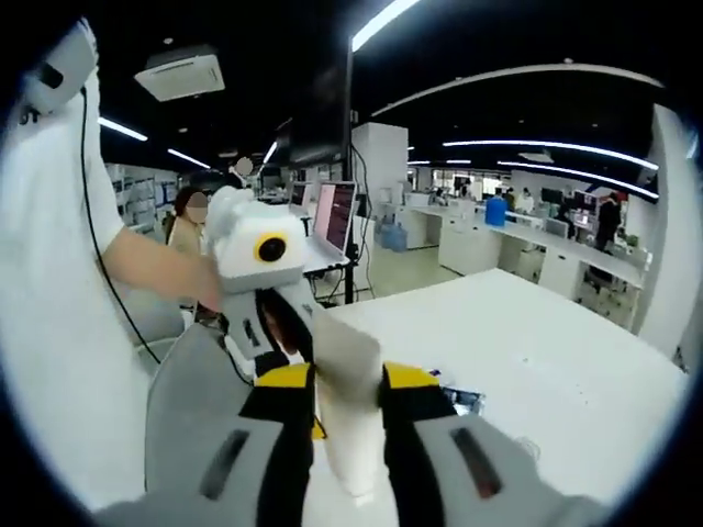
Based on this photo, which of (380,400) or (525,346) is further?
(525,346)

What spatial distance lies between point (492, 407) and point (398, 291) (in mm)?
2143

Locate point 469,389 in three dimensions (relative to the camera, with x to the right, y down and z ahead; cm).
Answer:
(24.5, 26.0, 37.3)

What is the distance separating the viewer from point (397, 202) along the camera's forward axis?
4113 mm

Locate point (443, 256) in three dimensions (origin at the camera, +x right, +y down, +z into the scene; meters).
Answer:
(1.298, -0.081, 3.027)

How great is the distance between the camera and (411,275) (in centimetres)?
287.5

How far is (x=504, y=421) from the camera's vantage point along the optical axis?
0.275 meters

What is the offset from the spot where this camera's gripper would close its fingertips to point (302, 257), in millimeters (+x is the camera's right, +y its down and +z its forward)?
(-50, -59, 58)

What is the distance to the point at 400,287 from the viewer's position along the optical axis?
2557 millimetres

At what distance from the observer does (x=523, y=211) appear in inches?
167.14

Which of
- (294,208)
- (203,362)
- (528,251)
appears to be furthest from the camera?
(528,251)

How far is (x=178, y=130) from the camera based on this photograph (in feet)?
10.365

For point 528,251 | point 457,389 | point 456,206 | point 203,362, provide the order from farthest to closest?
point 528,251 → point 456,206 → point 457,389 → point 203,362

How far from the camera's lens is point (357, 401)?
0.316ft

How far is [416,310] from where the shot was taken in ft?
2.269

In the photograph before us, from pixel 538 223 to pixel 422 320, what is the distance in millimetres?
4800

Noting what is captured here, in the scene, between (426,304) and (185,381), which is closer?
(185,381)

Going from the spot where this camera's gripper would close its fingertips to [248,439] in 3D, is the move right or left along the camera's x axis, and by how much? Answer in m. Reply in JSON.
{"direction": "left", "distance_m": 0.039}

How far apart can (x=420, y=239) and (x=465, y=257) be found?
4.438 ft

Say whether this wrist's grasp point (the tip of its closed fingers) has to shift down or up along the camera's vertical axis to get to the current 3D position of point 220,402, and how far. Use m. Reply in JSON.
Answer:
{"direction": "down", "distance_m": 0.158}

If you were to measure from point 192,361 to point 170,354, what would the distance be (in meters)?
0.037

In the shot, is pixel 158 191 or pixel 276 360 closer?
pixel 276 360

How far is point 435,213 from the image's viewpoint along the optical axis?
3.069 meters

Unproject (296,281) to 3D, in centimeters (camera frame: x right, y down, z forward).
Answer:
(-4.7, 1.7, 19.9)

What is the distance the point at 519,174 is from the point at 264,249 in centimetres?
643.7

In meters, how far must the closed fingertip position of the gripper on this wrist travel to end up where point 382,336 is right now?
0.469

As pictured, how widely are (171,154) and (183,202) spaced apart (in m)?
4.970
